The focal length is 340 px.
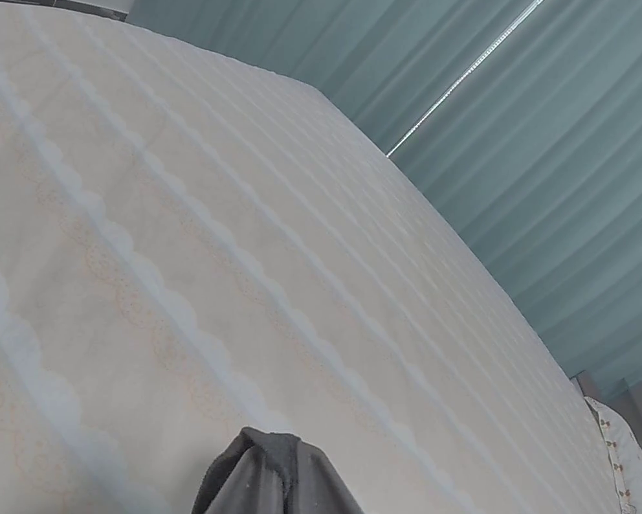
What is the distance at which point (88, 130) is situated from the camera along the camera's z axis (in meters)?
0.208

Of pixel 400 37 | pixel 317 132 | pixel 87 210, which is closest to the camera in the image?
pixel 87 210

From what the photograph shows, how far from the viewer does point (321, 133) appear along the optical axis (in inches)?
25.86

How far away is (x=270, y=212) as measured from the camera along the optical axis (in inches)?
12.04

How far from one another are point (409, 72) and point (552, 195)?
70.2cm

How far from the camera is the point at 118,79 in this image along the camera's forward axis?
0.282 m

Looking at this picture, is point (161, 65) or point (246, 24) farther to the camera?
point (246, 24)

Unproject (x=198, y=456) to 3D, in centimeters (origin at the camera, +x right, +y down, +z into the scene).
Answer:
(-5.2, 8.7, 12.5)

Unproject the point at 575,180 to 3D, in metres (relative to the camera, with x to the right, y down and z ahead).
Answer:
(0.956, -0.293, 1.091)

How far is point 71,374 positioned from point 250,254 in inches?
5.95

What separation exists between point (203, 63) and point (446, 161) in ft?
3.310

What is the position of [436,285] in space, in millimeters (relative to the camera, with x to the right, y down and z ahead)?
(179, 42, 508)

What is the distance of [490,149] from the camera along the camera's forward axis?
3.854 ft

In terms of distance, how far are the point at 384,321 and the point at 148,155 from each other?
254 millimetres

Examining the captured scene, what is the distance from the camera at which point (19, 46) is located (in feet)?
0.677

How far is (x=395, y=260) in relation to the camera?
1.463ft

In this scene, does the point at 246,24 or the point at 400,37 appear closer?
the point at 400,37

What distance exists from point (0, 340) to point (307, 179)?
0.371 meters

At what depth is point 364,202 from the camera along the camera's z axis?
526 millimetres

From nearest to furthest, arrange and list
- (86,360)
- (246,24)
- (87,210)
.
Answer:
(86,360), (87,210), (246,24)

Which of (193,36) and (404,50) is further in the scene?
(193,36)

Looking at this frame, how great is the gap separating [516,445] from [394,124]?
117.6cm

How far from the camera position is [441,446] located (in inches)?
9.80
